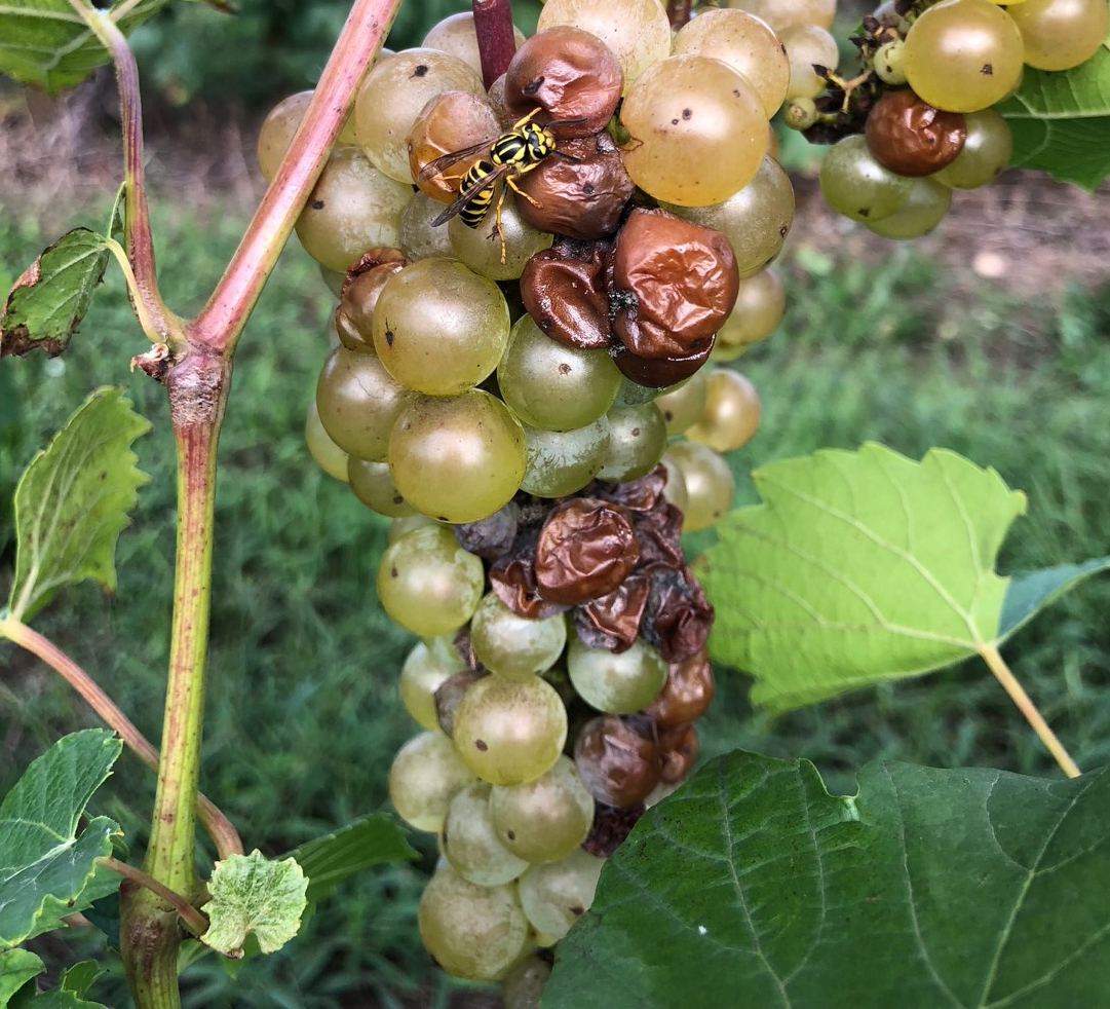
For the grape stem located at (1028, 708), the width is 0.2 cm.
The span of the yellow jacket wasp located at (496, 169) from edge to edge is 0.9 cm.
Looking at the yellow jacket wasp located at (496, 169) and the green leaf located at (858, 571), the one further back is the green leaf.
Along its longest axis, the yellow jacket wasp located at (496, 169) measures 1.8 cm.
From where the picture was taken, the grape stem located at (1028, 708) is about 22.1 cm away.
